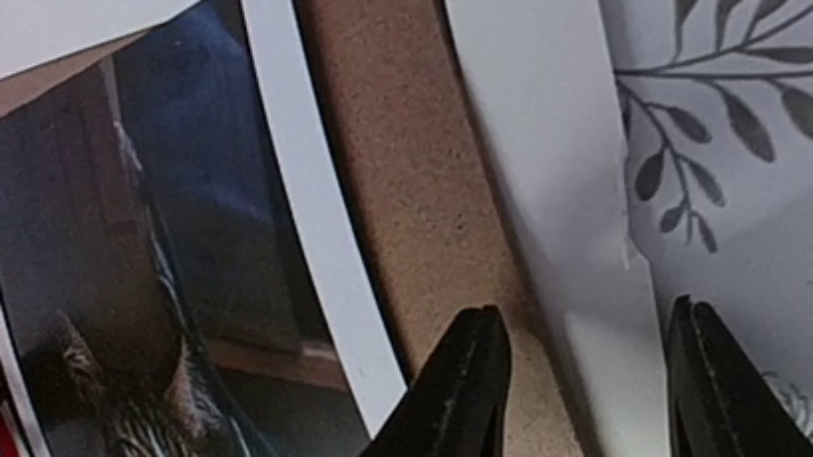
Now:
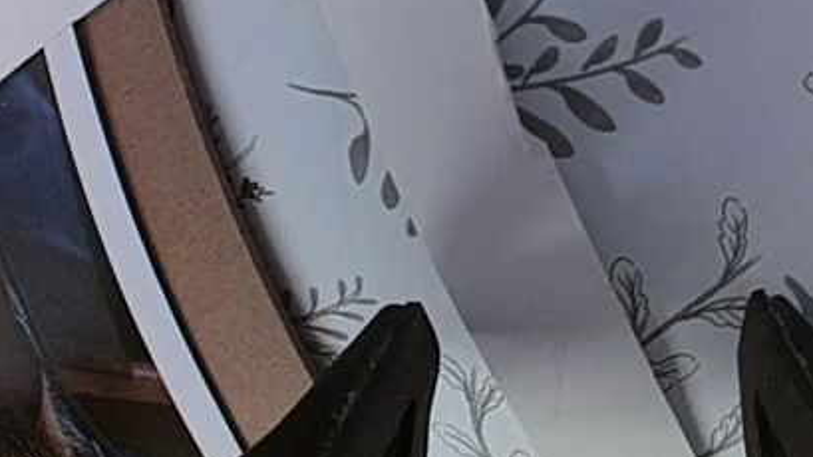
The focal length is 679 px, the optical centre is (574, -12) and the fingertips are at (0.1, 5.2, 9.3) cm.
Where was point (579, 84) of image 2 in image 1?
out of view
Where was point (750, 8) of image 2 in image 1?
out of view
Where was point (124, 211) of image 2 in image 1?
[326, 171]
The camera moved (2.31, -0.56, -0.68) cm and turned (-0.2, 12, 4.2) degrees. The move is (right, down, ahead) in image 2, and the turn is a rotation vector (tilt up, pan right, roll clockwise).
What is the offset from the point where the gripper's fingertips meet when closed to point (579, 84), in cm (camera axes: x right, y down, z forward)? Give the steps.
In image 1: out of view, so can't triangulate
Depth: about 10.1 cm
Right of the camera = (x - centre x) * depth / focal length = (579 - 574) * 10.1 / 679 = 0.1 cm
Down from the camera = (y - centre y) * depth / focal length = (84 - (-12)) * 10.1 / 679 = 1.4 cm
From the fingertips = (right, down, depth) - fingertips = (0.1, 1.4, 10.1) - (0.1, 5.2, 9.3) = (0.0, -3.8, 0.8) cm
Between the fingers? no
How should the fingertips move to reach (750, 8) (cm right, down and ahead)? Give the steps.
In image 1: out of view, so can't triangulate
Depth: about 9.6 cm
Right of the camera = (x - centre x) * depth / focal length = (750 - 574) * 9.6 / 679 = 2.5 cm
Down from the camera = (y - centre y) * depth / focal length = (8 - (-12)) * 9.6 / 679 = 0.3 cm
From the fingertips = (right, down, depth) - fingertips = (2.5, 0.3, 9.6) - (0.1, 5.2, 9.3) = (2.4, -4.9, 0.3) cm
Between the fingers? no
